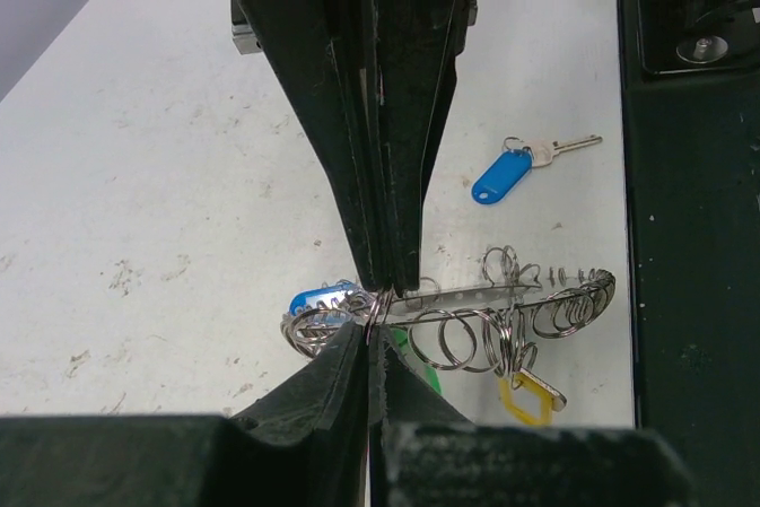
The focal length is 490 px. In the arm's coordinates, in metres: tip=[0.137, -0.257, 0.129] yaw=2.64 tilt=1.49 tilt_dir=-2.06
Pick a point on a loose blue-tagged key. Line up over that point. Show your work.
Loose blue-tagged key: pixel (504, 174)
Spot straight below the gripper: (435, 442)
Offset right in the picture ≈ 0.055 m
Offset up in the picture ≈ 0.167 m
Picture right, in the arm's axes = (cos(yaw), sin(yaw)) = (cos(2.64), sin(2.64)) = (-0.877, 0.481)
Picture up, in the arm's axes = (-sin(yaw), cos(yaw)) = (-0.481, -0.877)
Move = offset right × picture right + offset up × picture up = 0.055 × (-0.877, 0.481) + 0.167 × (-0.481, -0.877) = (-0.129, -0.120) m
Target = tip + move = (0.137, -0.257) + (-0.129, -0.120) = (0.008, -0.377) m
Length of the move = √((-0.129)² + (-0.120)²) = 0.176 m
Lined up before the move (within 0.02 m)? 0.176 ≥ 0.02, so no
